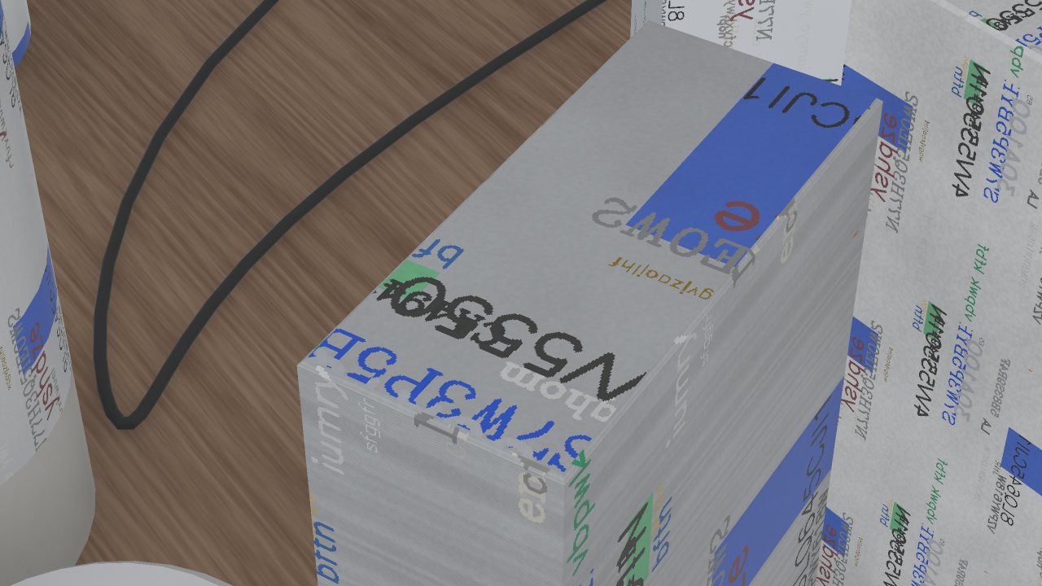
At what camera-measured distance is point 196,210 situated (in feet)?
1.822

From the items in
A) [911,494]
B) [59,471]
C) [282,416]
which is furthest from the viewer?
[282,416]

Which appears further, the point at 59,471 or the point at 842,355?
the point at 59,471

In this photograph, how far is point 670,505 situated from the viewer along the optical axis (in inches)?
11.40

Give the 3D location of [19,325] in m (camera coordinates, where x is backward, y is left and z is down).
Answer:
(-0.414, 0.098, 0.006)

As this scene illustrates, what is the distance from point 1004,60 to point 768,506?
0.261ft

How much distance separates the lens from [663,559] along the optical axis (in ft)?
0.971

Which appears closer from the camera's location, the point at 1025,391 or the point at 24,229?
the point at 1025,391

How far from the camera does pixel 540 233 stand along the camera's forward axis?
285mm

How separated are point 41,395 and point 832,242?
0.615 feet

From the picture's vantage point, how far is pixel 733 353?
290 mm

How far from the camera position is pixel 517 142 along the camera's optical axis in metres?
0.577

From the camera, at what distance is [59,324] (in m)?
0.437

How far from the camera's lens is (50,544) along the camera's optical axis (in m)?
0.450

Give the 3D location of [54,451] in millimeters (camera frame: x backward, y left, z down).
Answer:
(-441, 98, 33)

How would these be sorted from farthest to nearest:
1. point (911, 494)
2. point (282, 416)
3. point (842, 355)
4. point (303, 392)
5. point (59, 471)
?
point (282, 416) > point (59, 471) > point (911, 494) > point (842, 355) > point (303, 392)

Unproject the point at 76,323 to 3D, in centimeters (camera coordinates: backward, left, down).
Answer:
(-52.2, 11.0, 0.8)

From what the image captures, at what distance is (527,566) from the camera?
10.42 inches

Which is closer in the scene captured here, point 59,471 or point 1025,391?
point 1025,391

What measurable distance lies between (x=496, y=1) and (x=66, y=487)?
9.37 inches

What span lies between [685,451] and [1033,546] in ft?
0.381

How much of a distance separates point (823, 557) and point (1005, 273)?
0.332 feet
